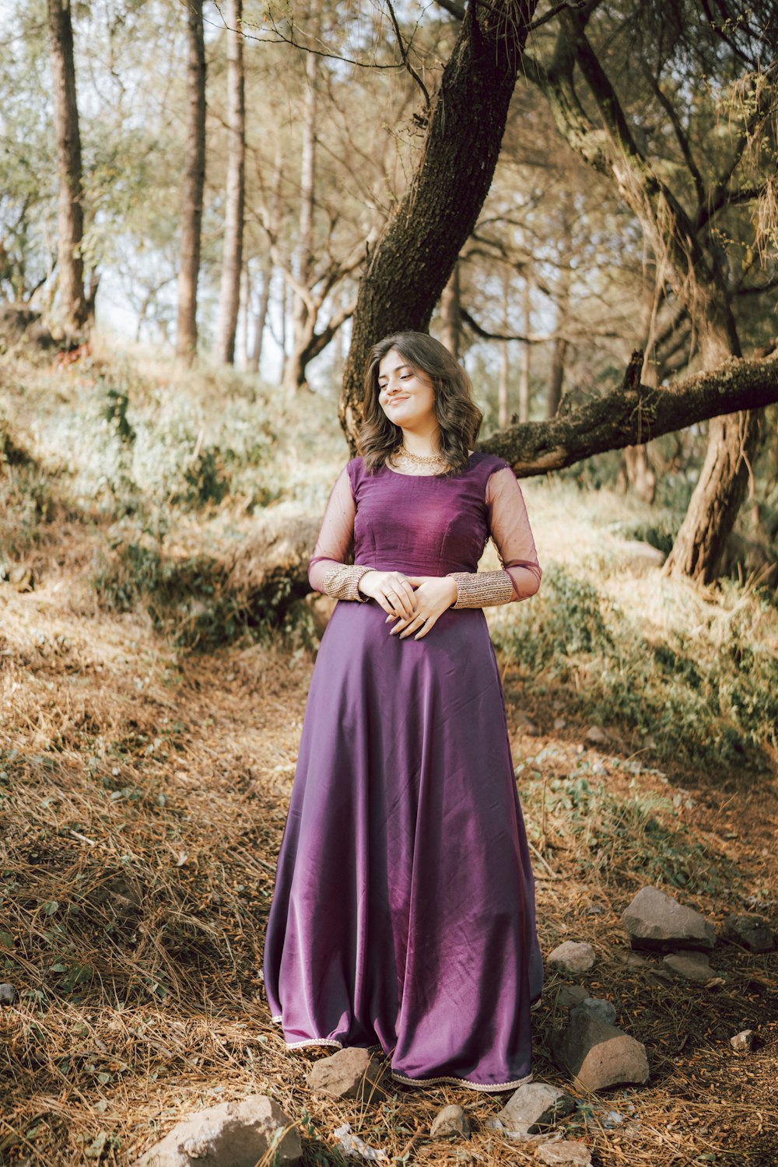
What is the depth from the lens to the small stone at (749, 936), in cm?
317.8
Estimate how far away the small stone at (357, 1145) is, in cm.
197.8
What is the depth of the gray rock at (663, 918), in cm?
304.1
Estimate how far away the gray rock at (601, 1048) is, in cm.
229.5
